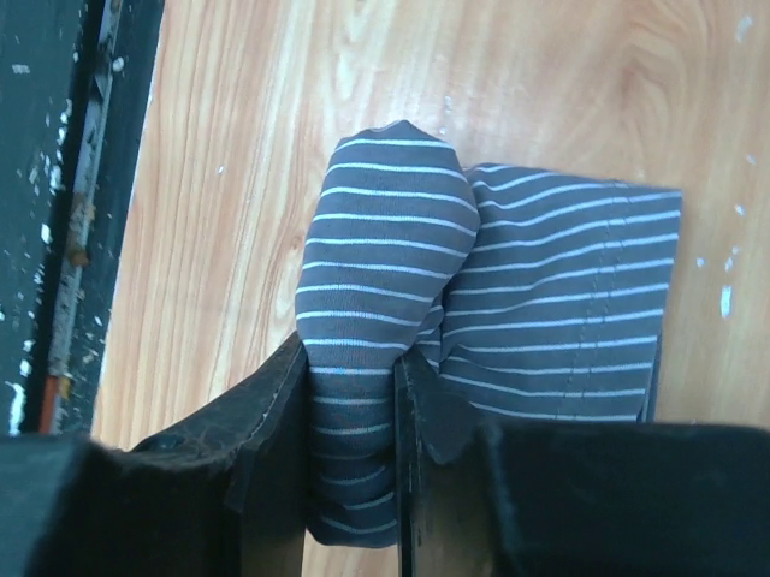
Prompt: Where is the striped cloth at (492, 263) left-right relative to the gripper fingers, and how far?
a. 1.6in to the left
b. 1.6in to the right
Response: b

Prompt: How far does the TCP still need to travel forward to reach the level of the striped cloth?
a. 0.9in
b. 1.3in
Response: a

